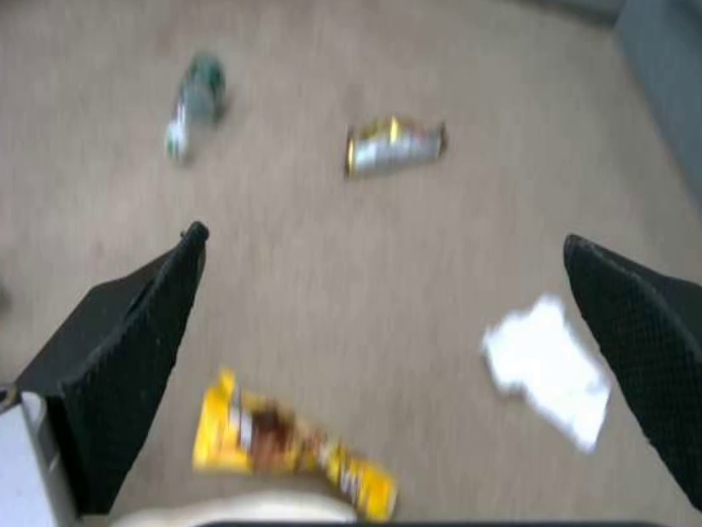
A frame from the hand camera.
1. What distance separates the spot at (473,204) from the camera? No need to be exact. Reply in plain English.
The estimated depth of the spot at (473,204) from the camera is 0.63 m.
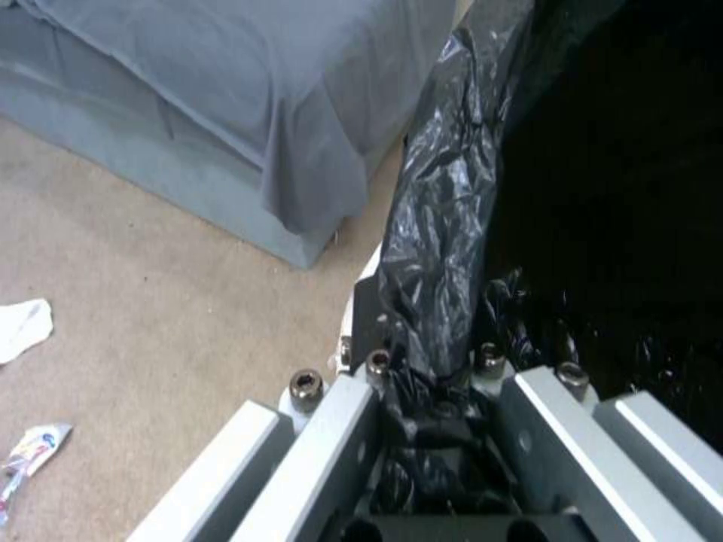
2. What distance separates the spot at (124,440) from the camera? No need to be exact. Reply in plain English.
The estimated depth of the spot at (124,440) from the camera is 0.54 m.
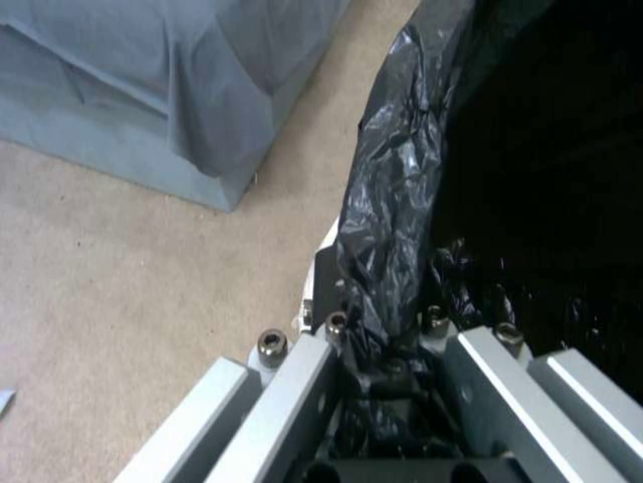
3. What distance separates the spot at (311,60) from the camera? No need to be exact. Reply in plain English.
The estimated depth of the spot at (311,60) from the camera is 0.78 m.
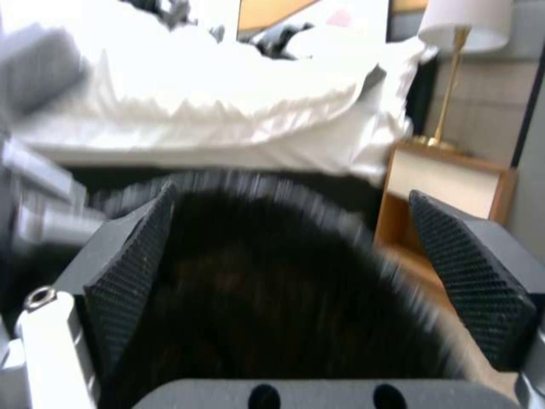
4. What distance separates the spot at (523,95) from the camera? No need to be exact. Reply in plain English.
The estimated depth of the spot at (523,95) from the camera is 1.05 m.
